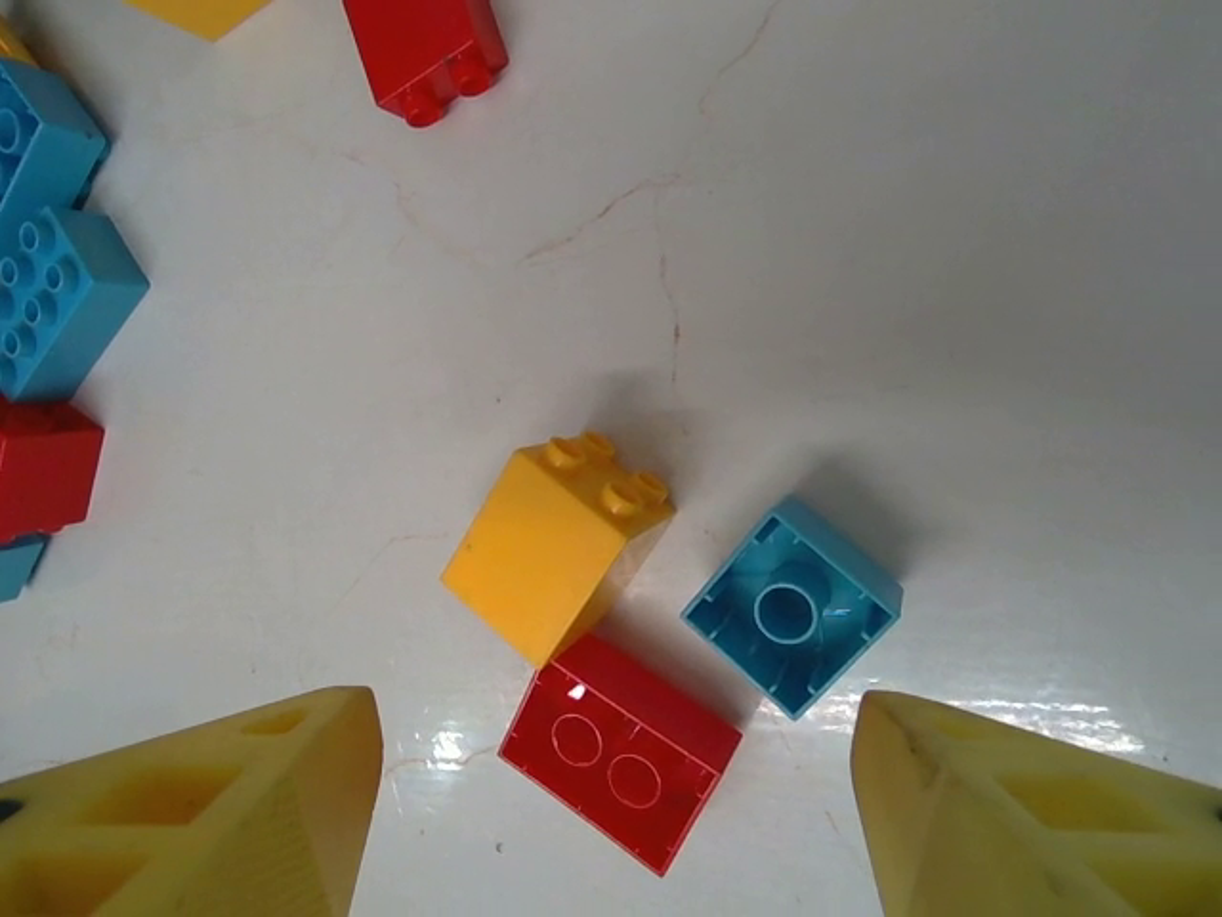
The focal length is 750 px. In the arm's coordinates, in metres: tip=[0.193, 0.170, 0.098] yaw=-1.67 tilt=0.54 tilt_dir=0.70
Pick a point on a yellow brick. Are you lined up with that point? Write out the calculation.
Yellow brick: pixel (566, 526)
Going straight down, the gripper lands at: (756, 580)
Gap right in the picture ≈ -0.036 m
Gap up in the picture ≈ 0.014 m
Picture right, in the arm's axes = (cos(yaw), sin(yaw)) = (cos(-1.67), sin(-1.67)) = (-0.099, -0.995)
Picture up, in the arm's axes = (-sin(yaw), cos(yaw)) = (0.995, -0.099)
Move = gap right × picture right + gap up × picture up = -0.036 × (-0.099, -0.995) + 0.014 × (0.995, -0.099) = (0.017, 0.034) m
Target = tip + move = (0.193, 0.170) + (0.017, 0.034) = (0.210, 0.204) m
Length of the move = √(0.017² + 0.034²) = 0.038 m
Lined up (within 0.02 m)? 0.038 ≥ 0.02, so no
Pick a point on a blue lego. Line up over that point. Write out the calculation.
Blue lego: pixel (799, 602)
Going straight down, the gripper lands at: (756, 580)
Gap right in the picture ≈ 0.009 m
Gap up in the picture ≈ -0.004 m
Picture right, in the arm's axes = (cos(yaw), sin(yaw)) = (cos(-1.67), sin(-1.67)) = (-0.099, -0.995)
Picture up, in the arm's axes = (-sin(yaw), cos(yaw)) = (0.995, -0.099)
Move = gap right × picture right + gap up × picture up = 0.009 × (-0.099, -0.995) + (-0.004) × (0.995, -0.099) = (-0.005, -0.009) m
Target = tip + move = (0.193, 0.170) + (-0.005, -0.009) = (0.188, 0.161) m
Length of the move = √((-0.005)² + (-0.009)²) = 0.010 m
Lined up already (within 0.02 m)? 0.010 < 0.02, so yes
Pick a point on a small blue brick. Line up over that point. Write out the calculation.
Small blue brick: pixel (52, 144)
Going straight down, the gripper lands at: (756, 580)
Gap right in the picture ≈ -0.218 m
Gap up in the picture ≈ 0.116 m
Picture right, in the arm's axes = (cos(yaw), sin(yaw)) = (cos(-1.67), sin(-1.67)) = (-0.099, -0.995)
Picture up, in the arm's axes = (-sin(yaw), cos(yaw)) = (0.995, -0.099)
Move = gap right × picture right + gap up × picture up = -0.218 × (-0.099, -0.995) + 0.116 × (0.995, -0.099) = (0.137, 0.205) m
Target = tip + move = (0.193, 0.170) + (0.137, 0.205) = (0.330, 0.375) m
Length of the move = √(0.137² + 0.205²) = 0.247 m
Lined up already (within 0.02 m)? 0.247 ≥ 0.02, so no
